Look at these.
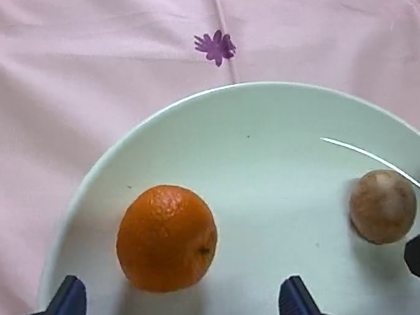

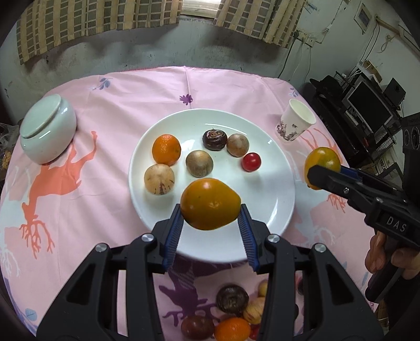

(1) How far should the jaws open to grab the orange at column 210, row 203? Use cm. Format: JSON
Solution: {"estimate_cm": 3.9}
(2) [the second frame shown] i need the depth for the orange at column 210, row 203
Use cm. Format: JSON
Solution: {"estimate_cm": 9.9}
